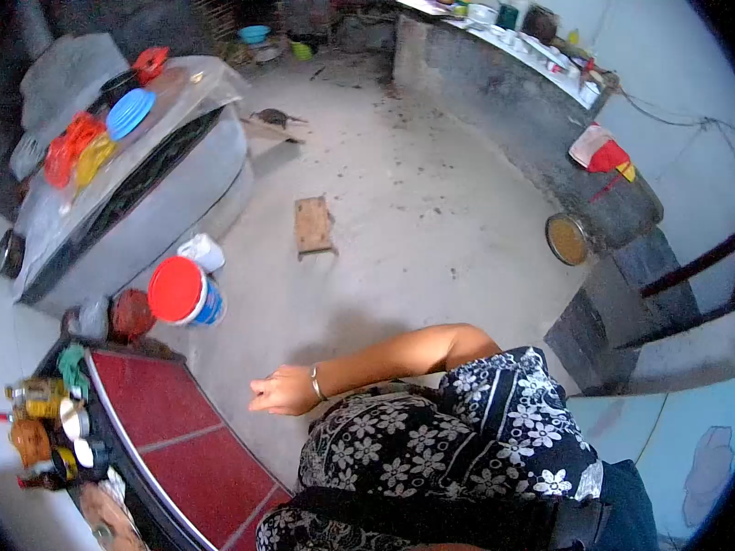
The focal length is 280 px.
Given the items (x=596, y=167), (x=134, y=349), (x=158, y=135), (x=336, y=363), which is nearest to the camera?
(x=336, y=363)

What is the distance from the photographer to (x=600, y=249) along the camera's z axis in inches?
57.09

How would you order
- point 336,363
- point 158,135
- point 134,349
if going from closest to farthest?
1. point 336,363
2. point 158,135
3. point 134,349

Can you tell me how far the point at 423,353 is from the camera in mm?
357

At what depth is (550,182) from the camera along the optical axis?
152.6 centimetres

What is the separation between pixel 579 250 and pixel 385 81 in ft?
6.362

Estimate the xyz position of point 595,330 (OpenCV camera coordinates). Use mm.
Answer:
(1635, 393, 1489)

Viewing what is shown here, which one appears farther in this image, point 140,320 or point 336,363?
point 140,320

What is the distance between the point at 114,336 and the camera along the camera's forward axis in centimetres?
100.4

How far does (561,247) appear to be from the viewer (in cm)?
153.3

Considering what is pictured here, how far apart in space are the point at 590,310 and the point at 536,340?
1.991 feet

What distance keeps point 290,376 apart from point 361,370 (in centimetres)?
10.5

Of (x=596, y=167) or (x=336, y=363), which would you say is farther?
(x=596, y=167)

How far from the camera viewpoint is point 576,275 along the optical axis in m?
1.492

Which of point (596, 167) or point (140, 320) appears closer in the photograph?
point (140, 320)

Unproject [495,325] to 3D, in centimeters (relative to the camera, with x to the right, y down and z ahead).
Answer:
(70.9, 27.2, 142.5)

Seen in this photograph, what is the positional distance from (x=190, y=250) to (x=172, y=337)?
0.475m

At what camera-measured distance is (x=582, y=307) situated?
4.879 feet

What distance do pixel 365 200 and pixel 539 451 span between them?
62.59 inches

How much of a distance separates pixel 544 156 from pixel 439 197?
0.815 meters

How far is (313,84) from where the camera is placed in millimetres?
1874

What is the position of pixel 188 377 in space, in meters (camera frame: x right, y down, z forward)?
(-0.895, 0.522, 1.147)

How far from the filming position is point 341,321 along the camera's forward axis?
4.566ft
